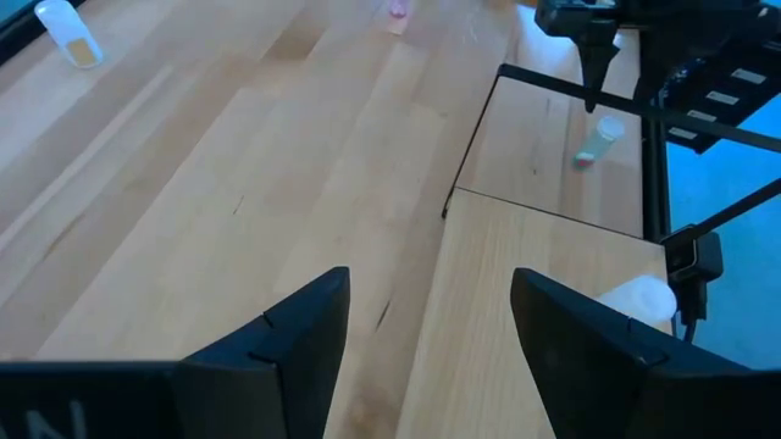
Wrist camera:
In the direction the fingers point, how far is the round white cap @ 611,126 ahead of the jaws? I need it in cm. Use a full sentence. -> Projected onto the approach axis, the distance from the fingertips to the round white cap @ 611,126 comes to 31.6cm.
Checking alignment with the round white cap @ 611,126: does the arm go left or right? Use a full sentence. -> In this image, the round white cap @ 611,126 sits on the gripper's right.
